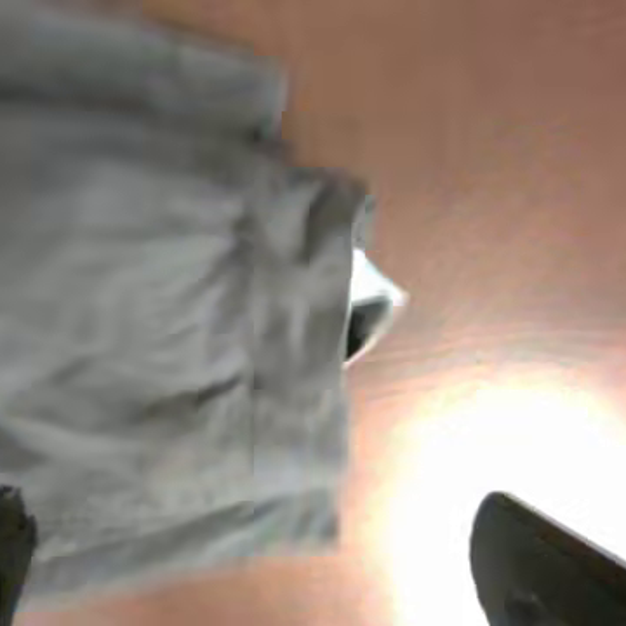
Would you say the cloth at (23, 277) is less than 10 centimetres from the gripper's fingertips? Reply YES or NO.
NO

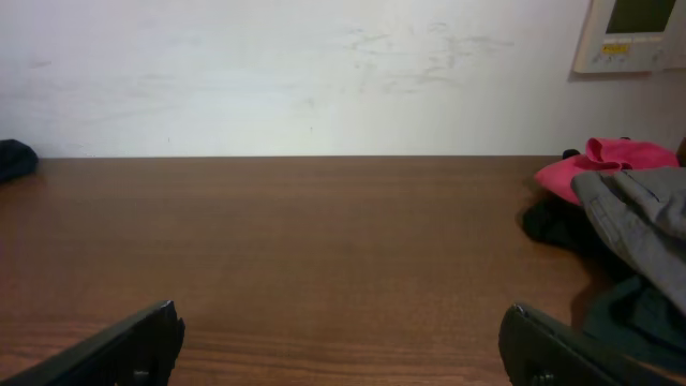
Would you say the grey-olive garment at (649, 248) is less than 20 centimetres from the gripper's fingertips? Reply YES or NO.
NO

